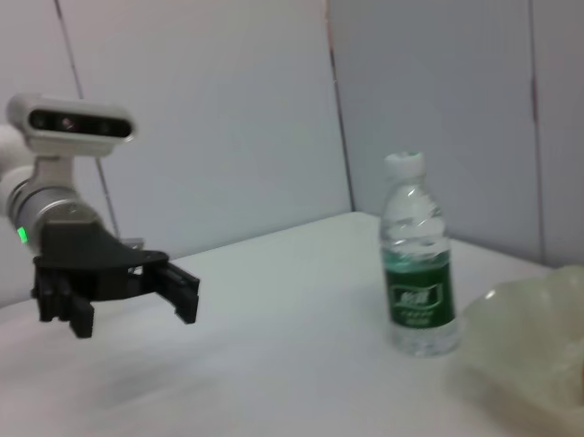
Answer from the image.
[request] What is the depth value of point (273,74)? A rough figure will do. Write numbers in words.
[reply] Nine hundred twenty-two millimetres.
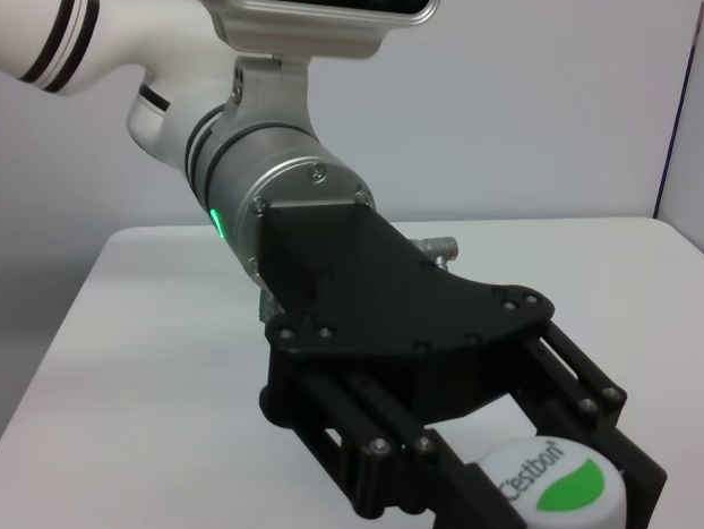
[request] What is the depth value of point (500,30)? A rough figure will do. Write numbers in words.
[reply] Six hundred sixty-seven millimetres.
